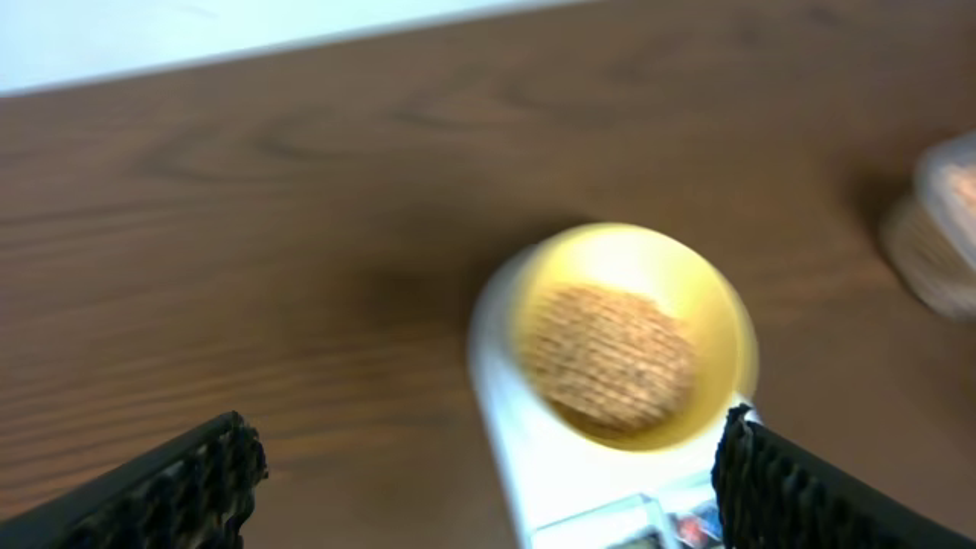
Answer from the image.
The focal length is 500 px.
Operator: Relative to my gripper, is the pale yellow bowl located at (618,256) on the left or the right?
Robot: Hmm, right.
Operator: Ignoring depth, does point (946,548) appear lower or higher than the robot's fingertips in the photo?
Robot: In the photo, point (946,548) appears lower than the robot's fingertips.
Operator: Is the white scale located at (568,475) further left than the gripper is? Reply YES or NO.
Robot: NO
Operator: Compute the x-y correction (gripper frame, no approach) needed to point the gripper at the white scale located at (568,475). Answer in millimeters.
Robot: The alignment correction needed for the white scale located at (568,475) in the gripper frame is 42 mm to the right and 144 mm down.
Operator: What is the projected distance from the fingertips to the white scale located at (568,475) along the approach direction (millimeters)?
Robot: 123 mm more.
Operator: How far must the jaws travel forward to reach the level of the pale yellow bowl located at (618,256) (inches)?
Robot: About 7.2 in along the axis.
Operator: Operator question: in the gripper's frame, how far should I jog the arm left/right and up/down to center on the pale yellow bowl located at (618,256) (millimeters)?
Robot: Move 71 mm to the right and 41 mm down.
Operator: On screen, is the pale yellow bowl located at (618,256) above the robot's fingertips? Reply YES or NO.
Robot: YES.
